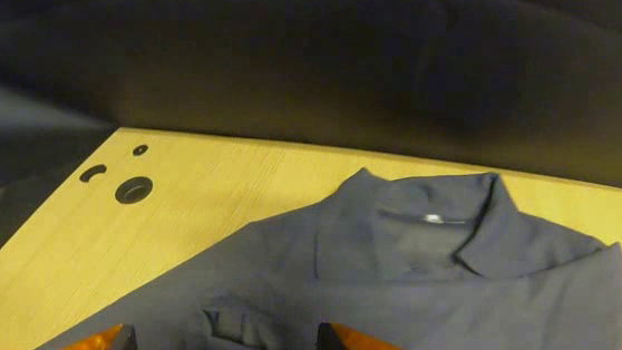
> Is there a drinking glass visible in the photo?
No, there is no drinking glass visible in the photo.
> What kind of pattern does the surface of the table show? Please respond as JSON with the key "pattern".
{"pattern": "wood grain"}
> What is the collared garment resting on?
A light wooden tabletop
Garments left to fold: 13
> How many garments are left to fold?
There are 13 garments left to fold.
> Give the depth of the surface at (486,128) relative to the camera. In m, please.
0.363
